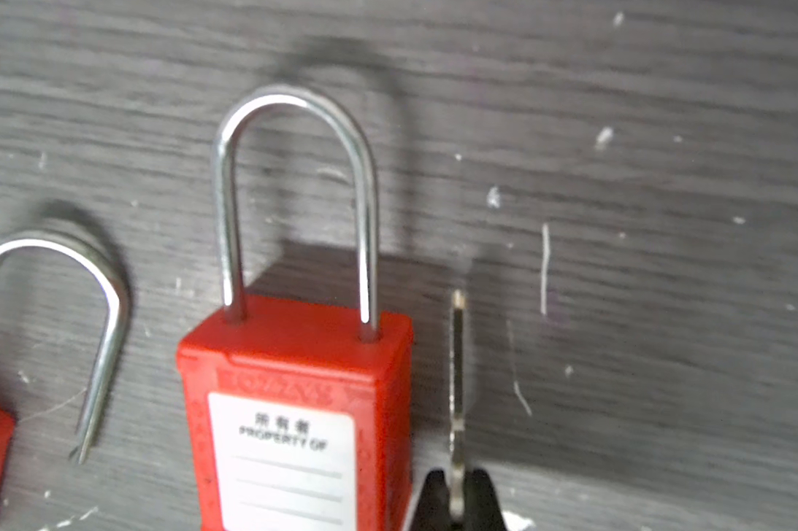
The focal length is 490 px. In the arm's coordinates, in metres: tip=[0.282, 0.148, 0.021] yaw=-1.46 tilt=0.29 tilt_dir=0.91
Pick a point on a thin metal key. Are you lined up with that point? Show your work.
Thin metal key: at (457, 370)
Going straight down, the gripper lands at: (466, 449)
Gap right in the picture ≈ -0.001 m
Gap up in the picture ≈ 0.020 m
Picture right, in the arm's axes = (cos(yaw), sin(yaw)) = (cos(-1.46), sin(-1.46)) = (0.111, -0.994)
Picture up, in the arm's axes = (-sin(yaw), cos(yaw)) = (0.994, 0.111)
Move = gap right × picture right + gap up × picture up = -0.001 × (0.111, -0.994) + 0.020 × (0.994, 0.111) = (0.020, 0.003) m
New position = tip + move = (0.282, 0.148) + (0.020, 0.003) = (0.302, 0.151) m
Distance to move = √(0.020² + 0.003²) = 0.02022 m
Lined up (within 0.02 m)? 0.02022 ≥ 0.02, so no
